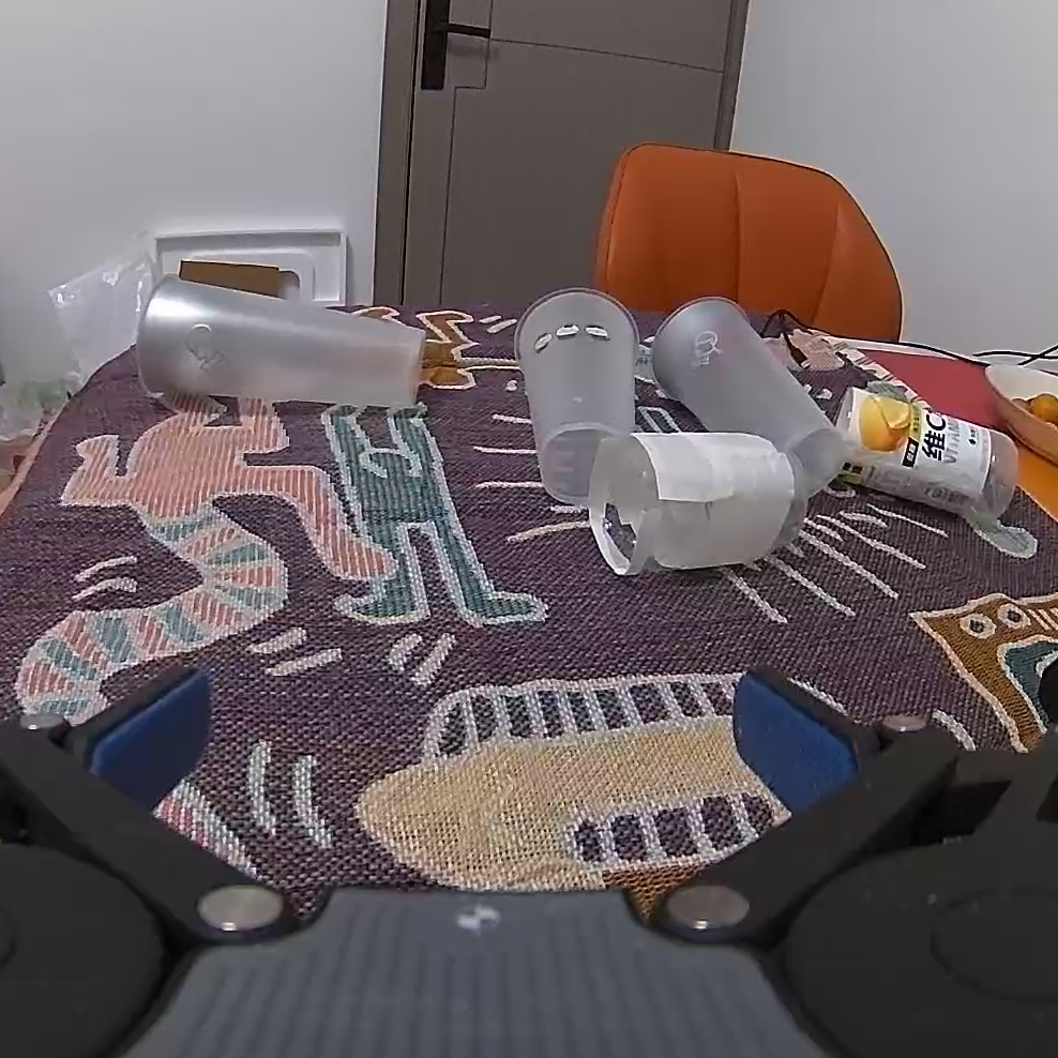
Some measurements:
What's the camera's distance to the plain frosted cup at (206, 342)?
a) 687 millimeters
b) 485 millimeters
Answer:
b
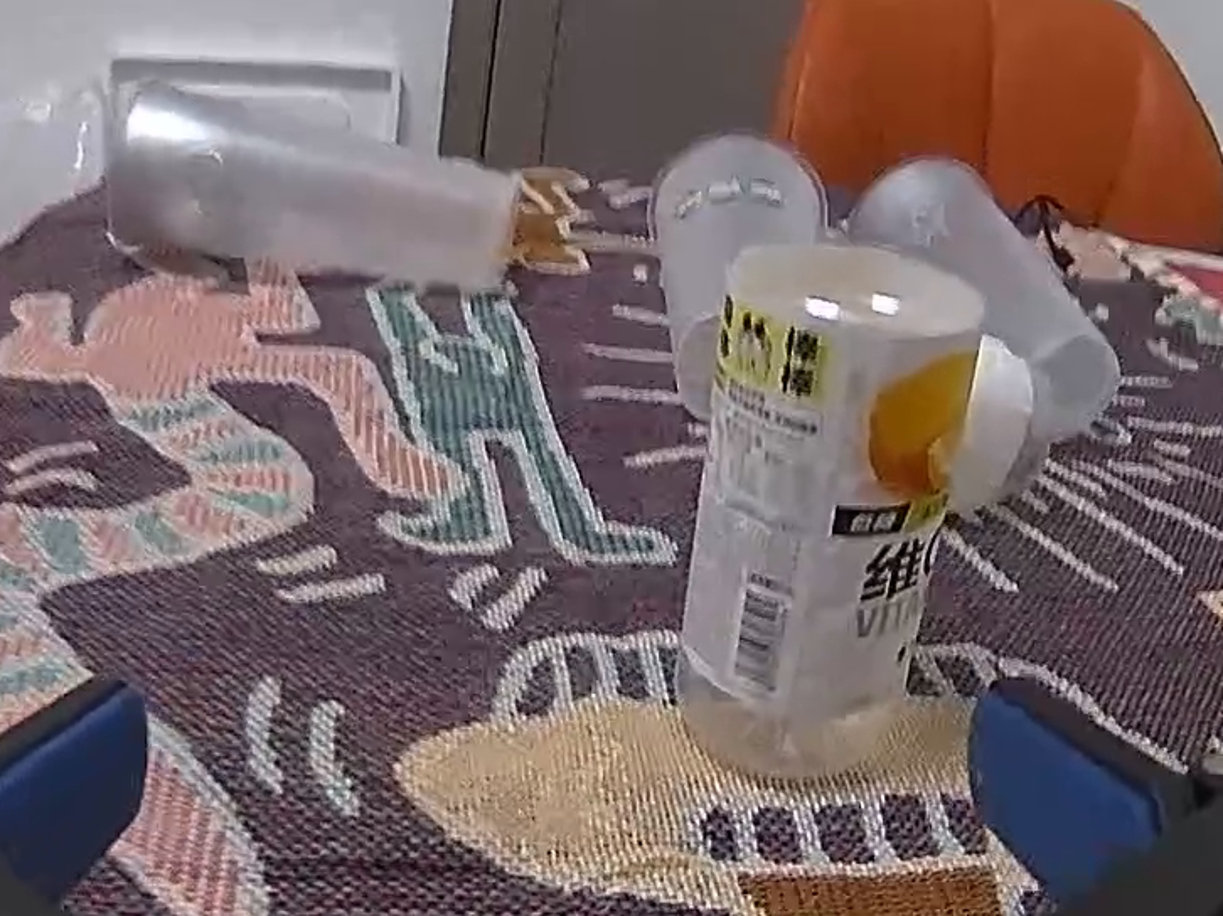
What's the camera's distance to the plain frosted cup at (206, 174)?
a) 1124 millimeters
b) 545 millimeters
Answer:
b
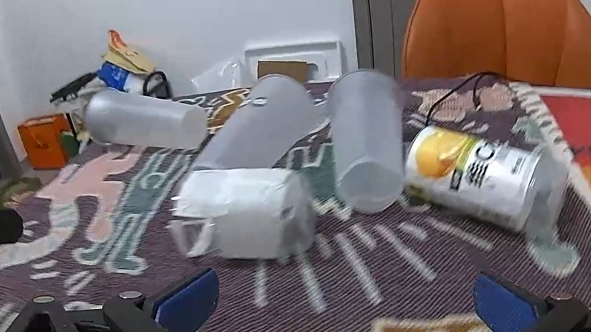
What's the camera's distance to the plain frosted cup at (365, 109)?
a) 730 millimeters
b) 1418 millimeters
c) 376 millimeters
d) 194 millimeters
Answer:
c
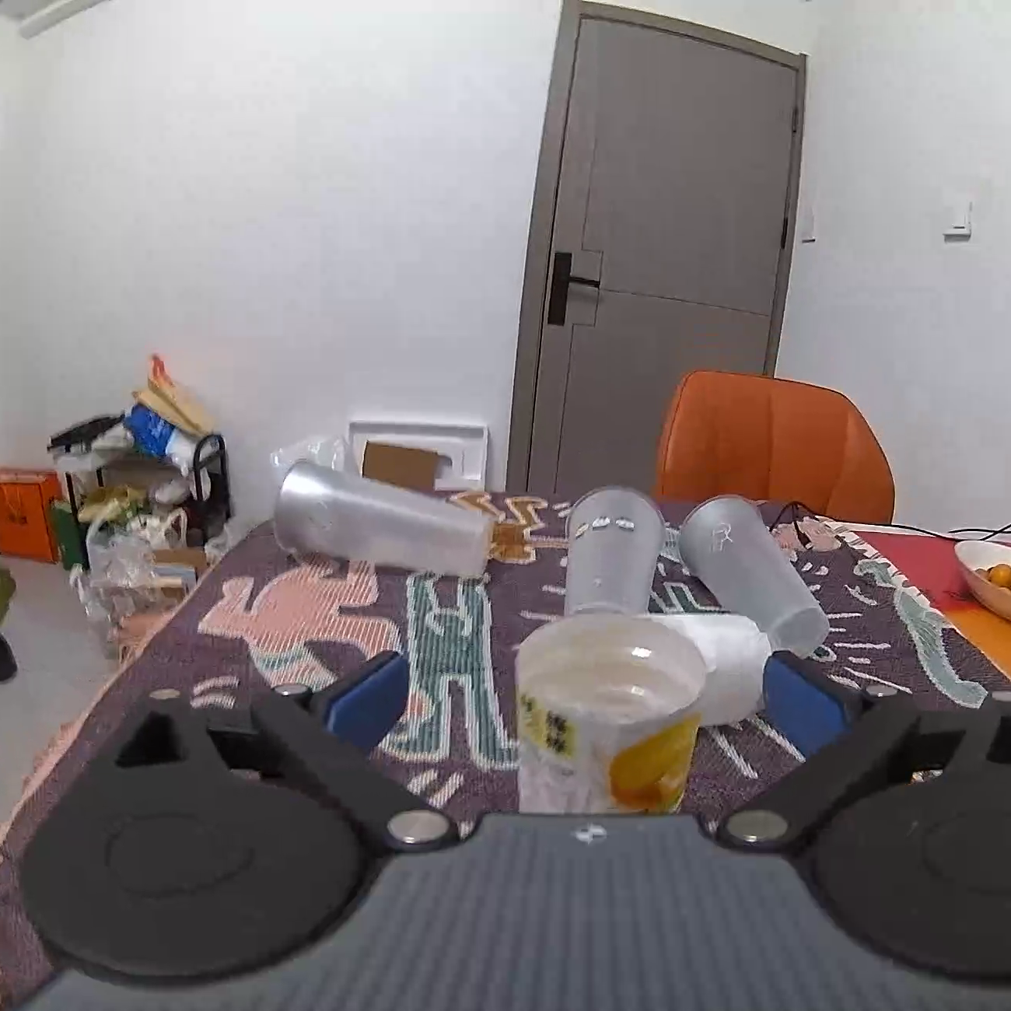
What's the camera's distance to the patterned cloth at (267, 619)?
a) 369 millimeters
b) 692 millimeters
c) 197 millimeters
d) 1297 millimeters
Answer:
a
